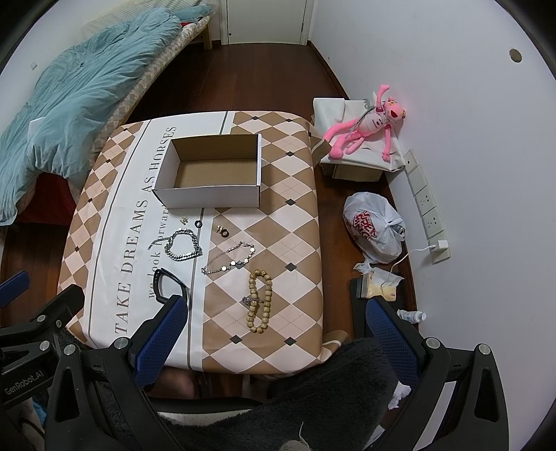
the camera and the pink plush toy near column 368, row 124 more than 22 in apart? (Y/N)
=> Y
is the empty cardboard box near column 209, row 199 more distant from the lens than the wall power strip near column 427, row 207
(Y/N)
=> N
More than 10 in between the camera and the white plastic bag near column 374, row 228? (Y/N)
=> Y
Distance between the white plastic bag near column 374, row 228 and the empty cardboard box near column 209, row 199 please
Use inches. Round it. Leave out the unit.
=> 22
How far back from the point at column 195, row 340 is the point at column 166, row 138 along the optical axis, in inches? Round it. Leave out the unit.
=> 6
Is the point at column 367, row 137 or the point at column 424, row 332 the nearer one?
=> point at column 424, row 332
